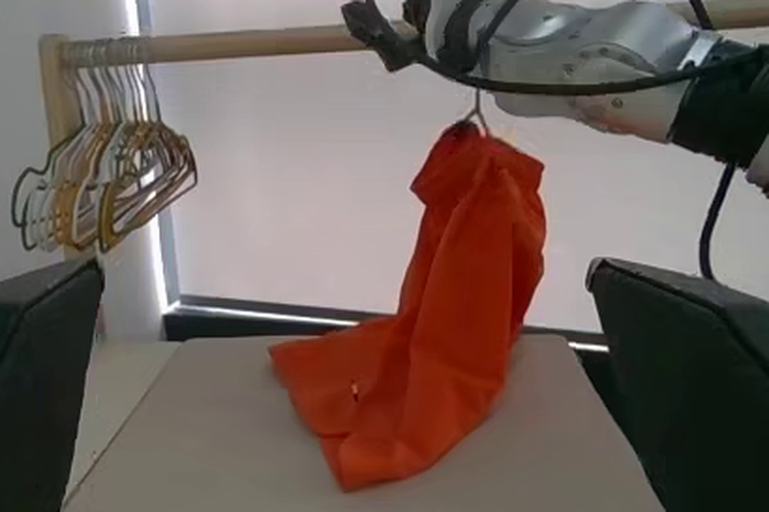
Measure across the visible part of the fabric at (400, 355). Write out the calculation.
Physical size ≈ 28.3 cm
Edge pixels: (324, 451), (539, 181)
Size in pixels = √((539 − 324)² + (451 − 181)²) = 345 px
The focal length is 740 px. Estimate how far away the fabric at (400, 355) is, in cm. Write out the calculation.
Distance = focal length × physical size / size in pixels = 740 × 28.3 / 345 = 60.7 cm
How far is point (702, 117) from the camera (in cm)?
35.7
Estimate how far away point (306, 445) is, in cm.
57.6
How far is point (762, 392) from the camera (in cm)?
6.9
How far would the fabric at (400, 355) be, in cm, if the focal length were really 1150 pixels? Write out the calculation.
Distance = focal length × physical size / size in pixels = 1150 × 28.3 / 345 = 94.3 cm
